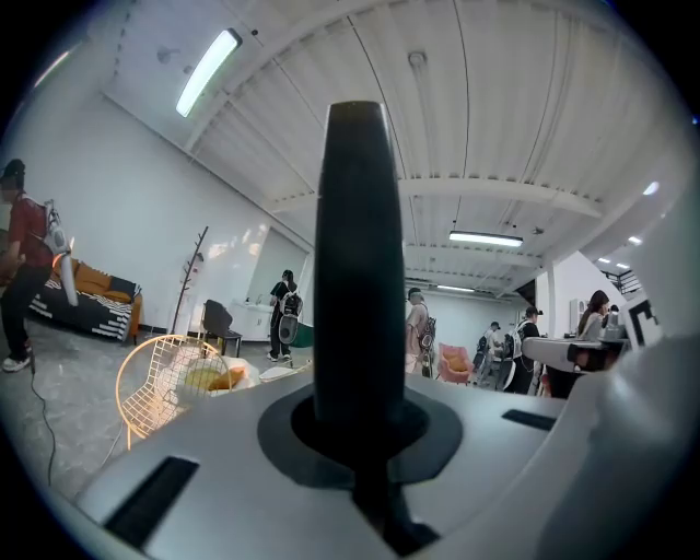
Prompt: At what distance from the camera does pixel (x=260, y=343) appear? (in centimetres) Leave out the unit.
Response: 316.7

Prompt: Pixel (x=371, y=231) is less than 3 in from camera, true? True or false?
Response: True

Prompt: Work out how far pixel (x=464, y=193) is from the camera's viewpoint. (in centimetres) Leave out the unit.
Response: 166.0

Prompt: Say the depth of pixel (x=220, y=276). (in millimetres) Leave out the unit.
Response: 2593

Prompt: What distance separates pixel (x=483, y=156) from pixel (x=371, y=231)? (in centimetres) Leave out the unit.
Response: 234.0

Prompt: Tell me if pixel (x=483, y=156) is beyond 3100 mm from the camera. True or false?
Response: False

